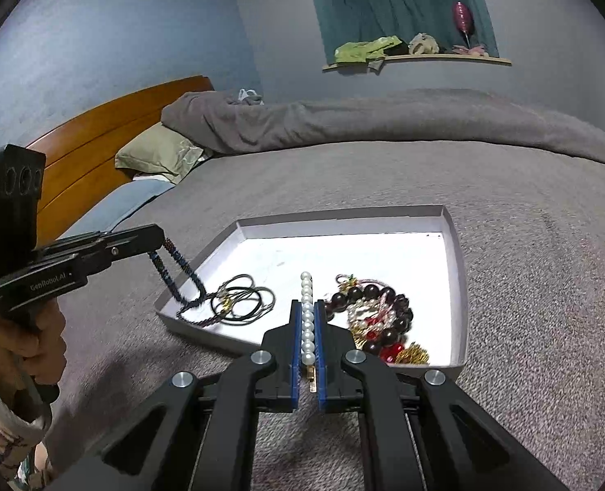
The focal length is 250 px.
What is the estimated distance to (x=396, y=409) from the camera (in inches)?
2.15

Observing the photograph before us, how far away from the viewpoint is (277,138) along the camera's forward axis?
32.57 inches

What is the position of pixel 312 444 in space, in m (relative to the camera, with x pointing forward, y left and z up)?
(0.124, -0.006, -0.127)

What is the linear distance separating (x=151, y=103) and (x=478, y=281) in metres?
1.674

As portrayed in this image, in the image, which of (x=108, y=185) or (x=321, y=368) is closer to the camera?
(x=321, y=368)

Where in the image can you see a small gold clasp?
[311,378]

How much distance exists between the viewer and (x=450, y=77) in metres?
1.401

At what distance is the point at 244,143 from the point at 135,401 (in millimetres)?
928

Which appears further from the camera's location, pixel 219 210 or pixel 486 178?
pixel 219 210

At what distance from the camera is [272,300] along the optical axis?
0.253 metres

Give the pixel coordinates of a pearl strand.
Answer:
(307, 319)

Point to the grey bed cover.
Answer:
(533, 265)

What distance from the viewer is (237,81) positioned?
1.824 m

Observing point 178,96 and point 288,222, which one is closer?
point 288,222

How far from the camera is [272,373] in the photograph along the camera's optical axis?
0.075 m

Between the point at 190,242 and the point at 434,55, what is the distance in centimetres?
215.2

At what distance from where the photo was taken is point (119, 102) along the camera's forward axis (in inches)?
37.47

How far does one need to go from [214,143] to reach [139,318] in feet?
3.009

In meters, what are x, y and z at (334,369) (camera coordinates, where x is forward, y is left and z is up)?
(0.076, -0.010, -0.041)

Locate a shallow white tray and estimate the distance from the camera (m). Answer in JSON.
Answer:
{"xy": [341, 219], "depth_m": 0.305}

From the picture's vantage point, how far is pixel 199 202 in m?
0.626
